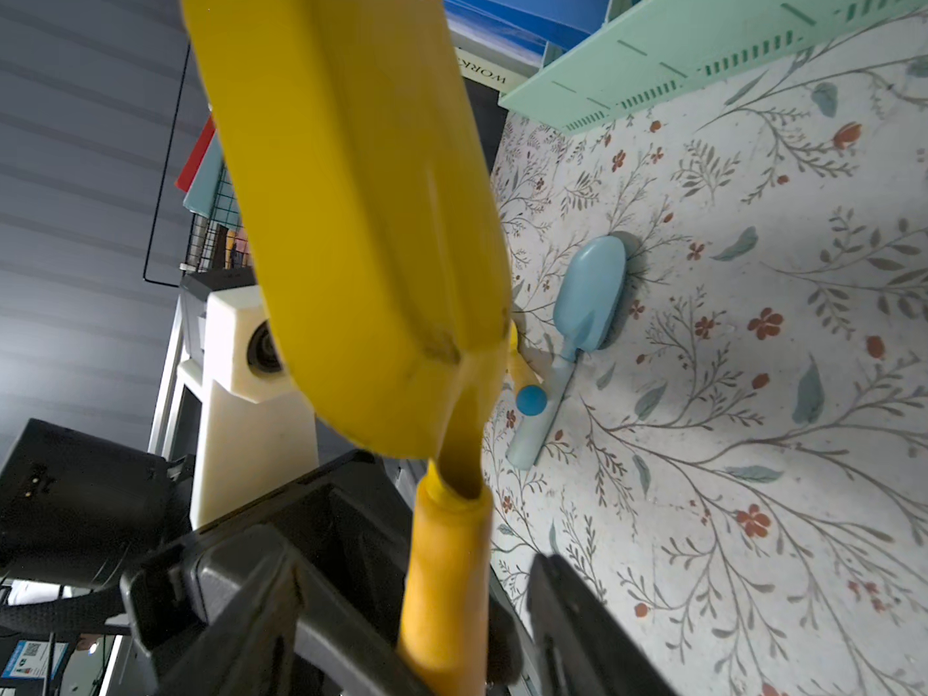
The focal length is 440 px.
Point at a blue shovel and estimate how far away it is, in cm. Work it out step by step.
Position in the image: (596, 269)
Edges: (532, 466), (608, 235)
Apparent size = √((608 - 532)² + (466 - 235)²) = 243 px
Real size ≈ 19.9 cm
Distance = focal length × real size / apparent size = 440 × 19.9 / 243 = 36.0 cm
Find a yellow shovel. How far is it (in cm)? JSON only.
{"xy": [321, 39], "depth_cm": 7.2}
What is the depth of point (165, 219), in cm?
60.2
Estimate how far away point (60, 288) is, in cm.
57.7
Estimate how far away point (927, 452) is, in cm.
17.2
